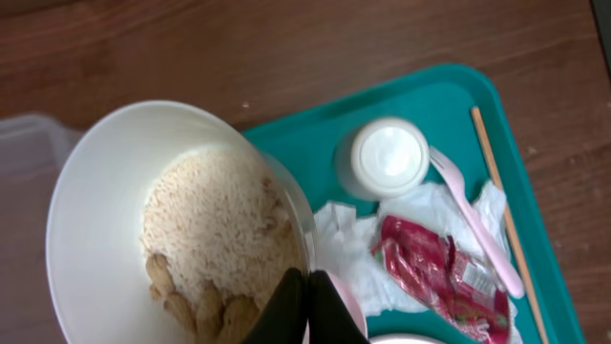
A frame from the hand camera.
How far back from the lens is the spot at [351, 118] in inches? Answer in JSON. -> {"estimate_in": 12.0}
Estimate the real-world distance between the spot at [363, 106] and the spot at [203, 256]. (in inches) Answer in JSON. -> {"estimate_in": 8.3}
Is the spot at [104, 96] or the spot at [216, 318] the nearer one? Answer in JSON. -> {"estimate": "spot at [216, 318]"}
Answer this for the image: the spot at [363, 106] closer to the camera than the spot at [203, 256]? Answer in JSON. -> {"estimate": false}
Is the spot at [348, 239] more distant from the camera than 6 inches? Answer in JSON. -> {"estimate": true}
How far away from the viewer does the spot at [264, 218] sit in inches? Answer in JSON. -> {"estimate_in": 5.9}
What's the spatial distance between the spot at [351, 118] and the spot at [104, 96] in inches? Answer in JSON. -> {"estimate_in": 10.2}
